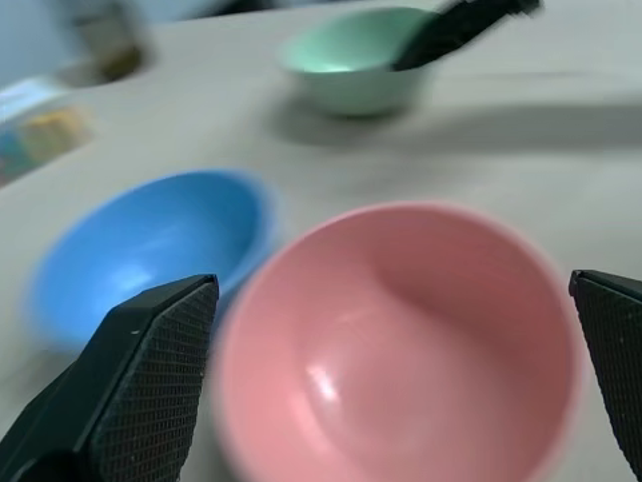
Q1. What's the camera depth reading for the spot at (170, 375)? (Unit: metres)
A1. approximately 0.078 m

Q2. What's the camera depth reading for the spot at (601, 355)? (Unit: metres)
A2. approximately 0.088 m

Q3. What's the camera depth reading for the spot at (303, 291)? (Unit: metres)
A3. approximately 0.262 m

